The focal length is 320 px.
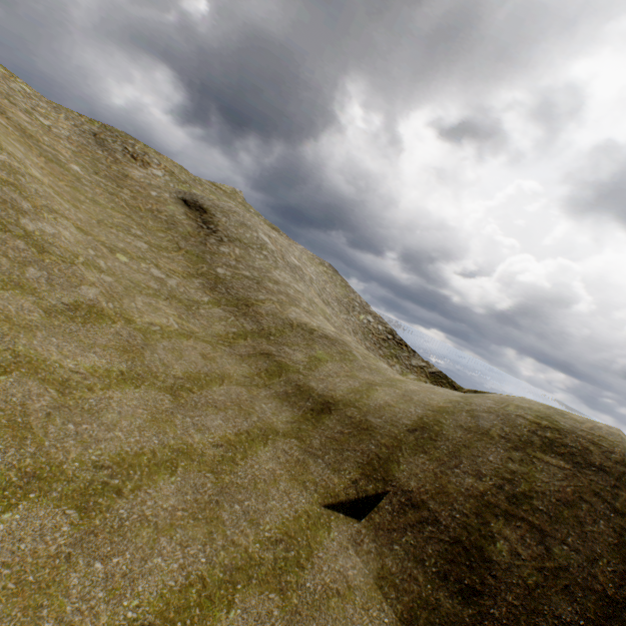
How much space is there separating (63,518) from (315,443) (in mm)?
6701

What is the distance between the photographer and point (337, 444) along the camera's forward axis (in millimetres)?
10845

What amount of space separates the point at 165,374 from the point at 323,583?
752 cm

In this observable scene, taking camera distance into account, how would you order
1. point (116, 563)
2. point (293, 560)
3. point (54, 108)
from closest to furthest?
point (116, 563)
point (293, 560)
point (54, 108)

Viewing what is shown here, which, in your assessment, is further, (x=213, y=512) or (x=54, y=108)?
(x=54, y=108)

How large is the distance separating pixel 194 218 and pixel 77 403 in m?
22.7

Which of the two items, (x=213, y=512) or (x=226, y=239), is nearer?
(x=213, y=512)

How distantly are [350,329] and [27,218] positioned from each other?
28.5m

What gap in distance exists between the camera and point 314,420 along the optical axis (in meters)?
12.0

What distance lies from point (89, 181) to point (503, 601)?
1125 inches

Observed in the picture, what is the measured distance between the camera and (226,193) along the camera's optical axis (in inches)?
2339

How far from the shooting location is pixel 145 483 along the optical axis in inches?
284

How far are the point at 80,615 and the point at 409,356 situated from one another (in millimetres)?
37231

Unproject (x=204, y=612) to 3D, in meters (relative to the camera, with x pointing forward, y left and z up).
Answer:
(5.80, 1.96, -5.43)

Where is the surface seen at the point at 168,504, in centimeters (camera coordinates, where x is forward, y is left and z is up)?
(711, 321, -425)

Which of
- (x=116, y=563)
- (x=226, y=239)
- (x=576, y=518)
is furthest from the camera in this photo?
(x=226, y=239)

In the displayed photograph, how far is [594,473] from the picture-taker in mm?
10491

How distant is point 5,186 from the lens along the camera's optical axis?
40.2 feet

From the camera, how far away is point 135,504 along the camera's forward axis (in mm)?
6701

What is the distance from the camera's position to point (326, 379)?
1484cm

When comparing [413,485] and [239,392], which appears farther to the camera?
[239,392]

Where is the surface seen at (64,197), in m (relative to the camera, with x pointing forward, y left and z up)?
(16.29, 12.63, 5.85)

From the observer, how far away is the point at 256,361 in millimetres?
14757
